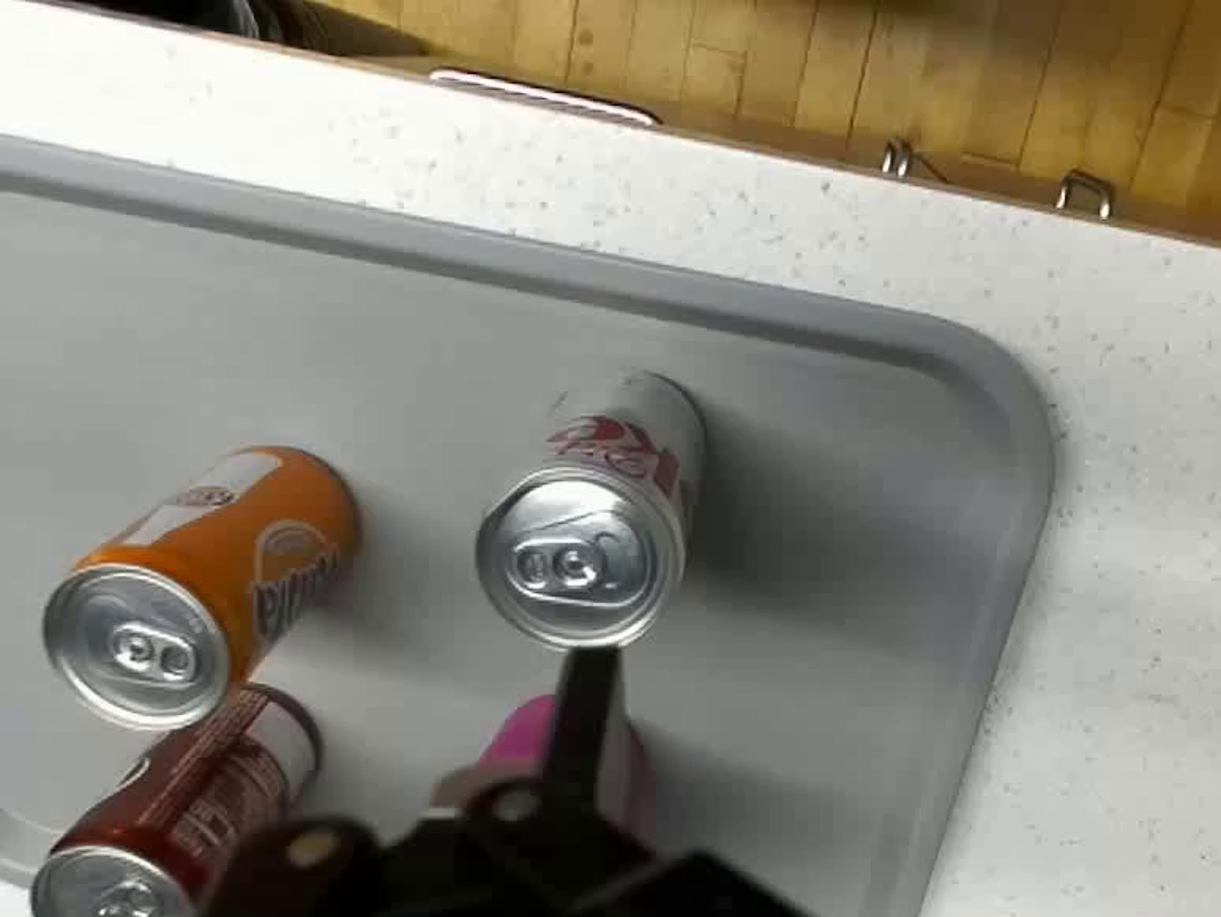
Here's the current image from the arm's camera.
- Tell me how wide the can at pixel (183,597) is. In centimeters, please. Number only.
= 5.3
- which one closer to camera, the can at pixel (183,597) or the grey tray at pixel (114,318)?
= can
- What is the length of the can at pixel (183,597) at its widest or tallest, whichever is longer, in centimeters? Number only.
= 11.0
